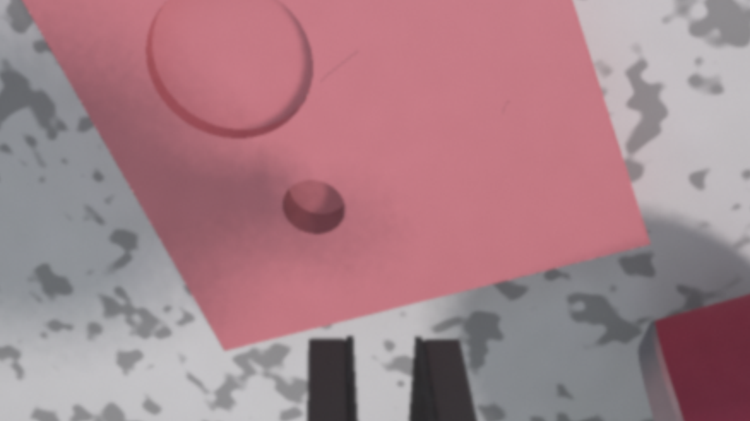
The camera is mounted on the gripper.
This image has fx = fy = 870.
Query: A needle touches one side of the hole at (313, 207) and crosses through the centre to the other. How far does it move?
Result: 0.013 m.
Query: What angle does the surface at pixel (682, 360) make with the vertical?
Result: 4°.
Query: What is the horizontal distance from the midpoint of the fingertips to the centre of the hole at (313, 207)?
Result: 0.020 m.
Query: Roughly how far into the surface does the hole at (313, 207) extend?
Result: 0.008 m.
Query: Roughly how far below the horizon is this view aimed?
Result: 58°.
